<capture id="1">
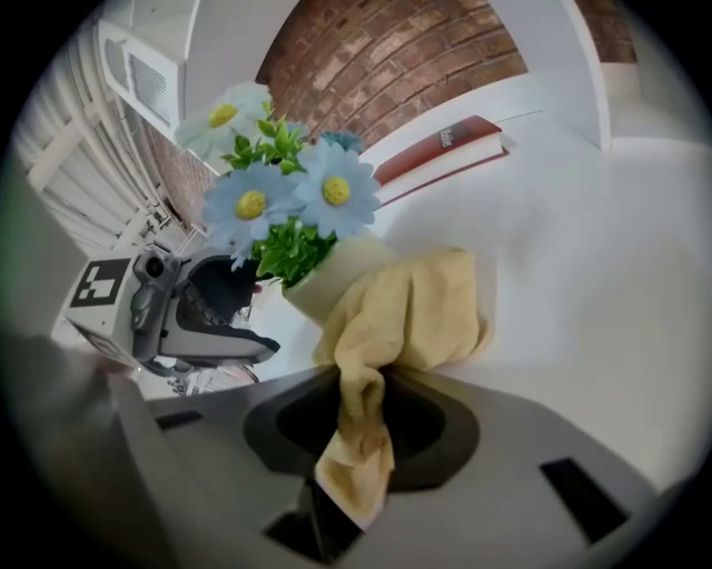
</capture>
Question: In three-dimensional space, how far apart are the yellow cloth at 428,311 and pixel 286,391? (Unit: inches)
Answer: 3.6 in

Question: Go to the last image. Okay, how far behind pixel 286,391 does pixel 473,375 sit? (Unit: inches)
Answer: 0.9 in

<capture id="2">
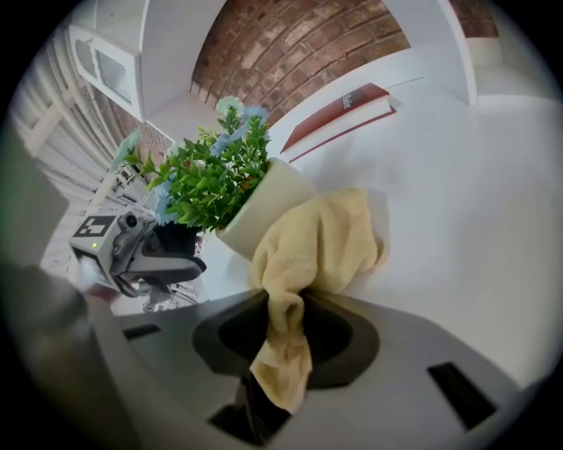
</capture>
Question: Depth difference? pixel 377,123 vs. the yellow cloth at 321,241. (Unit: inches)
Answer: 2.3 in

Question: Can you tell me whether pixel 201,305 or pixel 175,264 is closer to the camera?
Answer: pixel 201,305

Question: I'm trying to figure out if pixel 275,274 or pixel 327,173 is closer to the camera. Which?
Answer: pixel 275,274

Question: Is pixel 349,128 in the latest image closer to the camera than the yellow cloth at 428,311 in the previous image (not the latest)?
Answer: nope

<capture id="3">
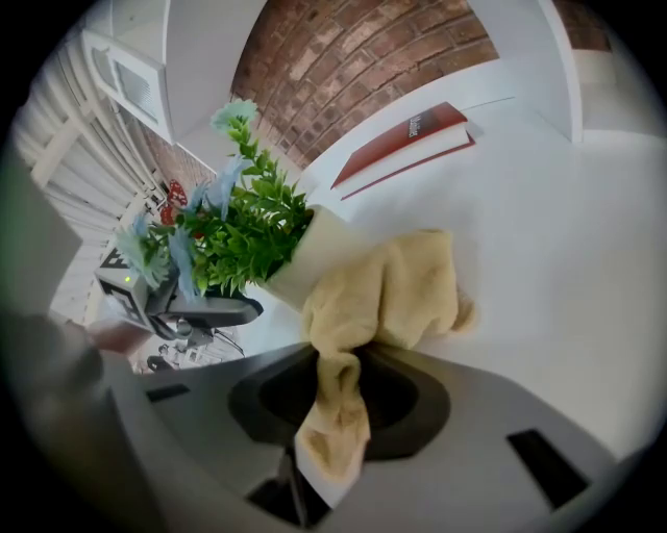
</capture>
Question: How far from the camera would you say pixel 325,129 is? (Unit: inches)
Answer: 18.0 in

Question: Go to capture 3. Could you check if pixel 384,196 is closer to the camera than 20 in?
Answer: yep

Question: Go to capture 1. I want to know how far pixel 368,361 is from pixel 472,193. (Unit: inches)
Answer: 8.3 in

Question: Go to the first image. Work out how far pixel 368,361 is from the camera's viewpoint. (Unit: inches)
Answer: 3.7 in

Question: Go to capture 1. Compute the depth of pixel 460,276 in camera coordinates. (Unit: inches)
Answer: 4.4 in

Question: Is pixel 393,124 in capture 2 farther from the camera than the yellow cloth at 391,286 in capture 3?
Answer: yep

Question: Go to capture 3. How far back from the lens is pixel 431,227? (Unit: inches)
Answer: 5.4 in

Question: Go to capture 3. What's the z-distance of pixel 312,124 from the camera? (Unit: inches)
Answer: 17.8 in

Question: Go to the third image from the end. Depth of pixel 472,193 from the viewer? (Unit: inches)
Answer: 6.5 in

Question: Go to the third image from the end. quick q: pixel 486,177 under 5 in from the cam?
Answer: nope

